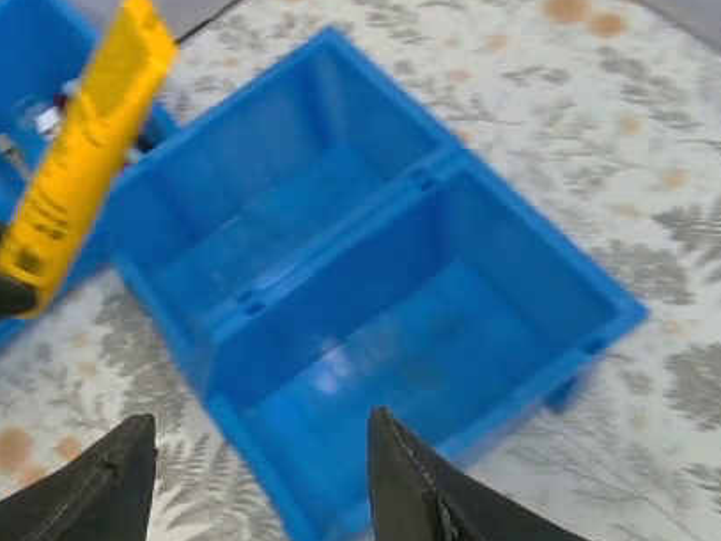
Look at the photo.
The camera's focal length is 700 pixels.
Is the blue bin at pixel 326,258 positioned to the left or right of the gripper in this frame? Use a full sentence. The lateral correction needed for the blue bin at pixel 326,258 is to the right.
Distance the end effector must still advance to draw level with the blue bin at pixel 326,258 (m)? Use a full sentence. The forward offset of the blue bin at pixel 326,258 from the gripper's fingertips along the gripper's pointing direction is 0.239 meters.
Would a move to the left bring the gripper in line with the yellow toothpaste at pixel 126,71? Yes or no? yes
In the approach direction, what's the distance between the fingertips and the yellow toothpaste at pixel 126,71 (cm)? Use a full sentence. Depth-wise, along the approach, the yellow toothpaste at pixel 126,71 lies in front of the fingers by 14.4 centimeters.
